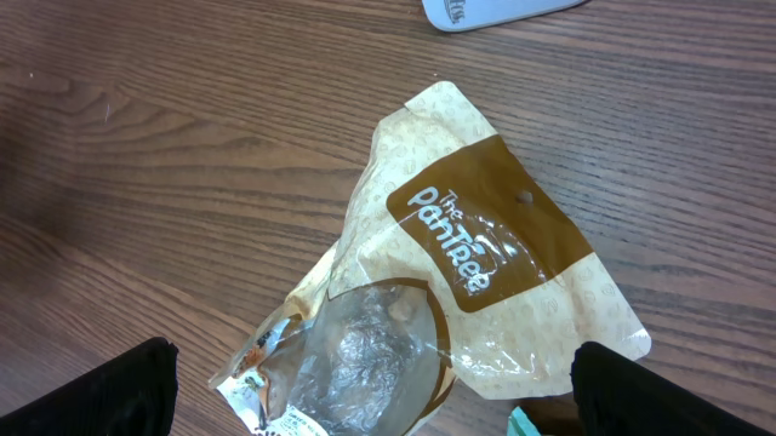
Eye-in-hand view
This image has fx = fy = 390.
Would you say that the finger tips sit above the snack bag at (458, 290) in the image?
no

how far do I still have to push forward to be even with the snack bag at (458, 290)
7.2 centimetres

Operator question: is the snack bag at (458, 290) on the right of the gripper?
yes

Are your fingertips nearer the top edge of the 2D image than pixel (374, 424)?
yes

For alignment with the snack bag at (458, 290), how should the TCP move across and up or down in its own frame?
right: 3.2 centimetres, down: 3.0 centimetres

